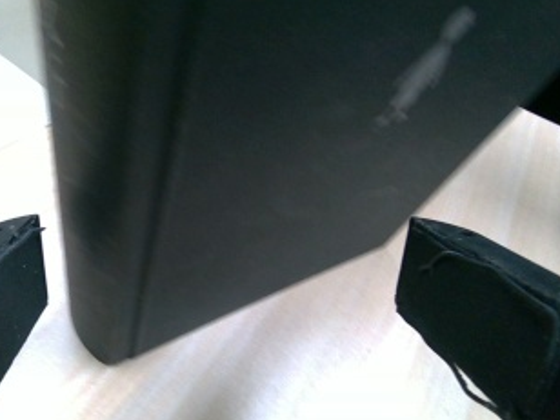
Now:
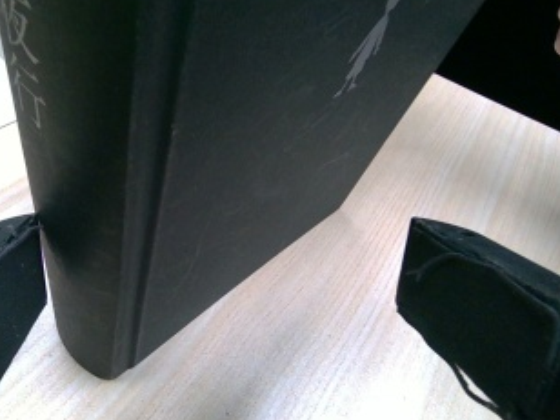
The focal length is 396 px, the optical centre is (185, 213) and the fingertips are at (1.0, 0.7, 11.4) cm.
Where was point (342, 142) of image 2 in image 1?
[388, 174]
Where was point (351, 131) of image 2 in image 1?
[400, 165]
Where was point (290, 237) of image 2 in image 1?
[320, 264]
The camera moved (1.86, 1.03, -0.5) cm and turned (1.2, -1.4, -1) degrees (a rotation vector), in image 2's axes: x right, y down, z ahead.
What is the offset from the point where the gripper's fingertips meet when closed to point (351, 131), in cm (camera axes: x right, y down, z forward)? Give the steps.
In image 1: (400, 165)
Lens distortion: small
Without the rotation = (400, 165) rotated by (-1.2, 1.4, 1) degrees = (413, 177)
Disparity in x = 413 - 351 = 62 px
Pixels from centre = 413 - 185 = 228 px
Depth = (focal length * move right - pixels from centre * move ahead) / disparity = (396 * 1.86 - 228 * (-0.5)) / 62 = (736.56 - (-114)) / 62 = 850.56 / 62 = 13.7 cm
Right of the camera = (x - centre x) * depth / focal length = (351 - 185) * 13.7 / 396 = 5.7 cm
Down from the camera = (y - centre y) * depth / focal length = (131 - 213) * 13.7 / 396 = -2.8 cm
From the fingertips = (right, down, depth) - fingertips = (5.7, -2.8, 13.7) - (1.0, 0.7, 11.4) = (4.7, -3.5, 2.3) cm
If I closed now, would that point be between the fingertips? no
